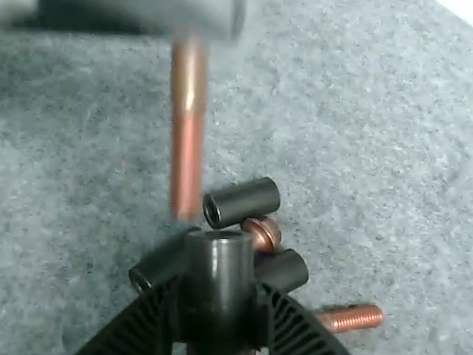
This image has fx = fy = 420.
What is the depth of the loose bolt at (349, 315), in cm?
18.3
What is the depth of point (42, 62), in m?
0.22
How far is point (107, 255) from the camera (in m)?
0.18
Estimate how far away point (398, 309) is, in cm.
19.7
